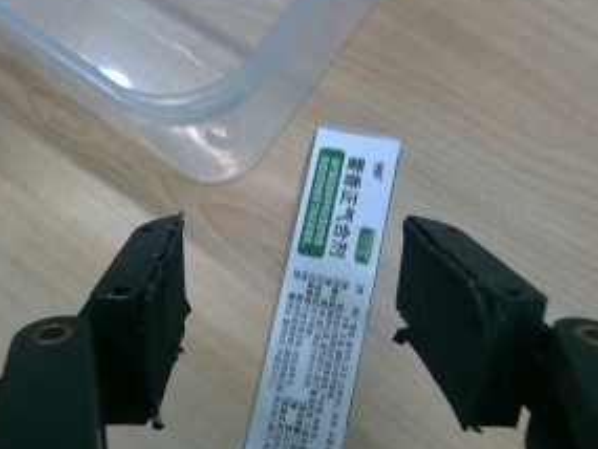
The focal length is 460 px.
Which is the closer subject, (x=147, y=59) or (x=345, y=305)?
(x=345, y=305)

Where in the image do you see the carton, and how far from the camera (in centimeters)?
(324, 305), 14.0 centimeters

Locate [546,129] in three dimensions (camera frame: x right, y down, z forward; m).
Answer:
(0.130, -0.051, 0.255)

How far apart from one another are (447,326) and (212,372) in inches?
6.47

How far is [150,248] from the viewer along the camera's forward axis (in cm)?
8.4

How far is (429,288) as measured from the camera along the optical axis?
0.092m

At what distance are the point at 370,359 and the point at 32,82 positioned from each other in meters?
0.243

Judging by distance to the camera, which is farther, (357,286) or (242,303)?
(242,303)

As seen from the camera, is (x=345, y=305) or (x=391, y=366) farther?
(x=391, y=366)

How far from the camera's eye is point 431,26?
10.45 inches

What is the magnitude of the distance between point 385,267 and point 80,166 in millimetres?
173

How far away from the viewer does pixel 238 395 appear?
0.727 ft

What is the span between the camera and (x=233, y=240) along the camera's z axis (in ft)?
0.776

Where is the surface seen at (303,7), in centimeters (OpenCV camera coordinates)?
(0.1, -7.4, 15.4)

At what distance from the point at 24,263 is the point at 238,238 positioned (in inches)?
4.54

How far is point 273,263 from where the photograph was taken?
0.771 ft

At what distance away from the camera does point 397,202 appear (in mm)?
244

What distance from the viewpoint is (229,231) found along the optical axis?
0.237 metres
